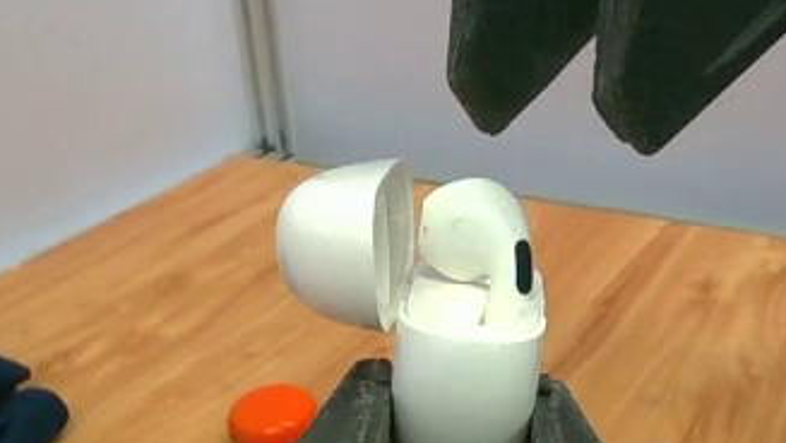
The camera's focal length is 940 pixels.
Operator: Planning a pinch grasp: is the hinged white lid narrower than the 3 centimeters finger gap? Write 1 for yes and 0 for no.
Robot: 1
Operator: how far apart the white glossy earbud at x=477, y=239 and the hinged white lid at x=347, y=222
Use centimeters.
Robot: 1.8 centimeters
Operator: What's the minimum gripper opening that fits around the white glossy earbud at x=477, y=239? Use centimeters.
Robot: 1.5 centimeters
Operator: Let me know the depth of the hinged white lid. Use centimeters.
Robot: 12.4 centimeters
